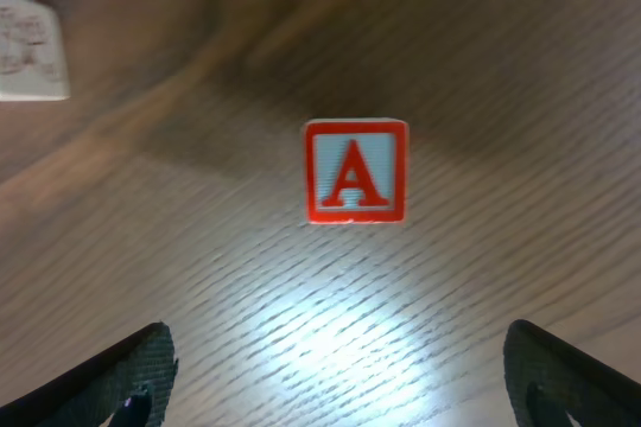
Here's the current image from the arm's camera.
Check whether the green-white block sits less than 7 inches away from the jaw tips. Yes
